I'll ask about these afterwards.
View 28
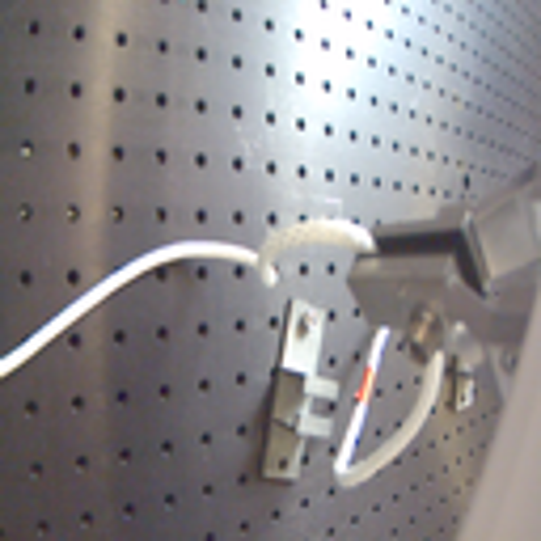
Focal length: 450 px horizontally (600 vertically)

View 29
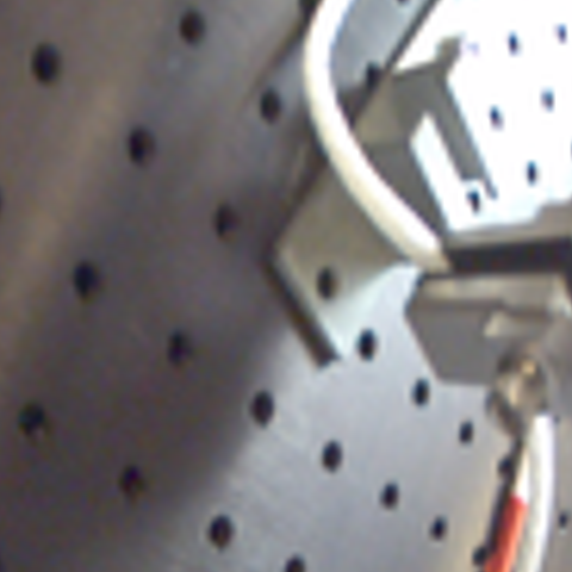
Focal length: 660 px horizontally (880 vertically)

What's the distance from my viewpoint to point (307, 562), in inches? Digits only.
6.5
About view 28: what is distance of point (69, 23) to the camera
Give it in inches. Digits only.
8.1
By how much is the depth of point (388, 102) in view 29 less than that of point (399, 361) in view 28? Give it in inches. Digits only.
7.1
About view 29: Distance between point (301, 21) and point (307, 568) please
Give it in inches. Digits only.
4.2
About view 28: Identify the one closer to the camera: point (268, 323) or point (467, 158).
point (268, 323)
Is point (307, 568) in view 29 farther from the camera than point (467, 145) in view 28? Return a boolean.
False
